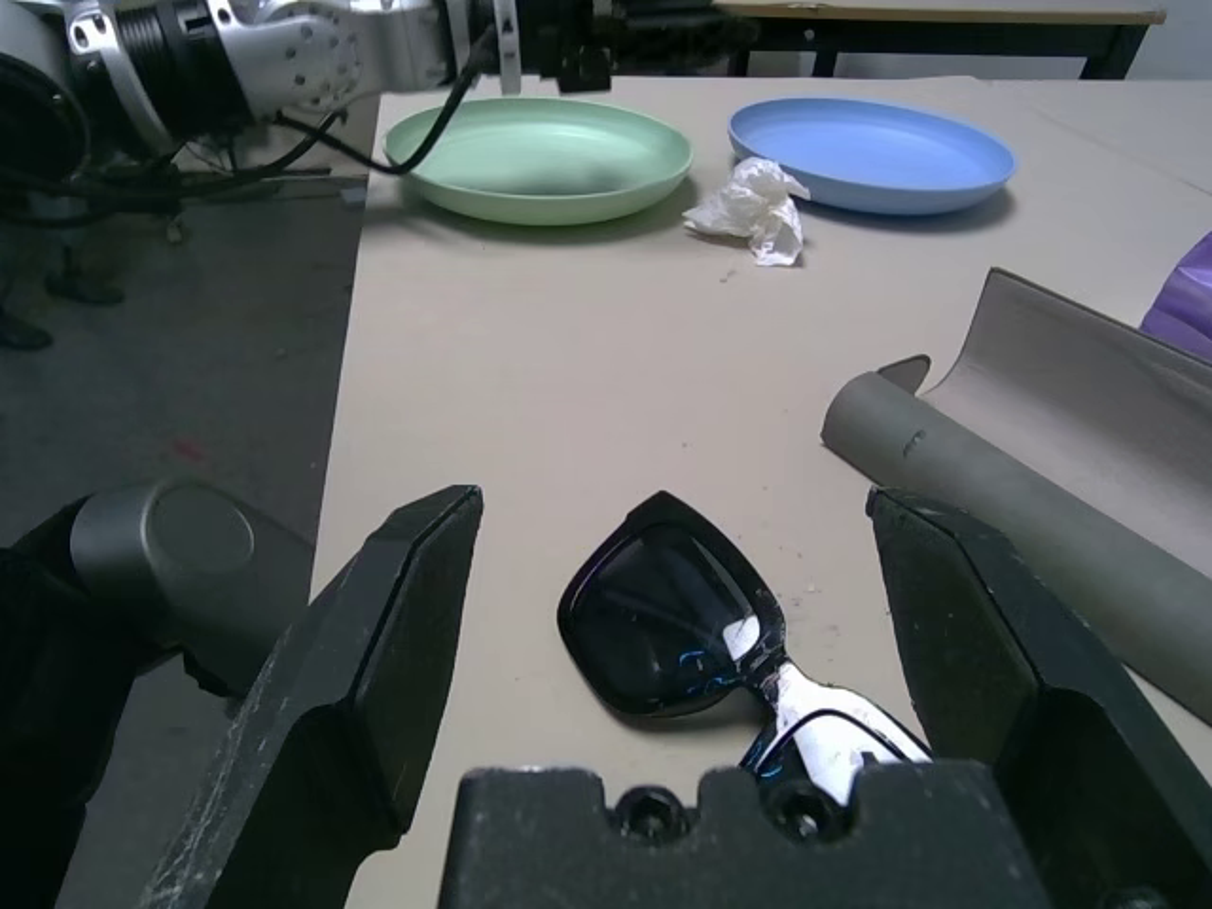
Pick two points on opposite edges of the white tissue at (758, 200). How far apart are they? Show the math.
Real size ~ 4.0 cm
Endpoints: (740, 235), (777, 165)
Size in pixels = sqrt((777 - 740)**2 + (235 - 165)**2) = 79 px
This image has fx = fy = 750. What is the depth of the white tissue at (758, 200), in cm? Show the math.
Distance = focal length * real size / size in pixels = 750 * 4.0 / 79 = 38.0 cm
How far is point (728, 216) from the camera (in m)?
0.408
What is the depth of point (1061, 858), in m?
0.078
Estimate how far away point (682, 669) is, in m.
0.184
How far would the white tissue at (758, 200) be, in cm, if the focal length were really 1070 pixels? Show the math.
Distance = focal length * real size / size in pixels = 1070 * 4.0 / 79 = 54.2 cm
